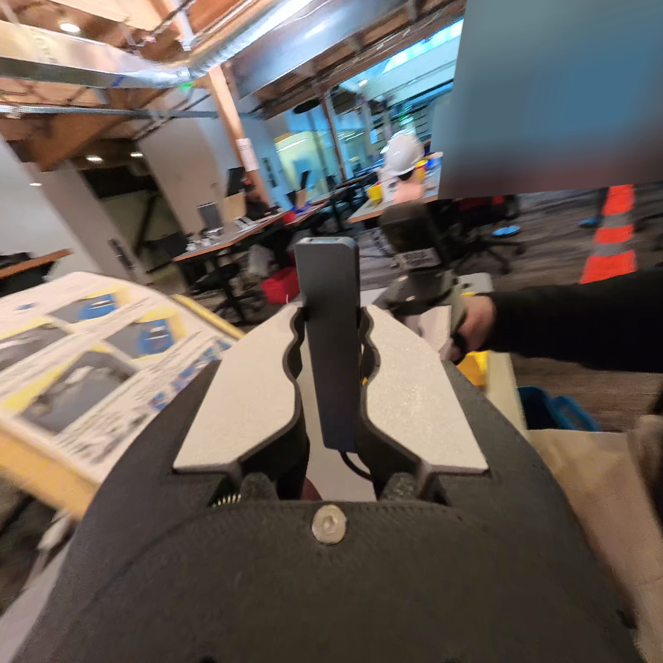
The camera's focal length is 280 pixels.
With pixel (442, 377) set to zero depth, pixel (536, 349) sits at 0.253 m.
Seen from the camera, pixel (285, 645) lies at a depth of 0.037 m.
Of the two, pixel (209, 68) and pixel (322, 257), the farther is pixel (209, 68).
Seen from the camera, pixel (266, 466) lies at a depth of 0.067 m.
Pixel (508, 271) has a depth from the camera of 2.228 m.
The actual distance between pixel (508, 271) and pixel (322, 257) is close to 2.584 m.
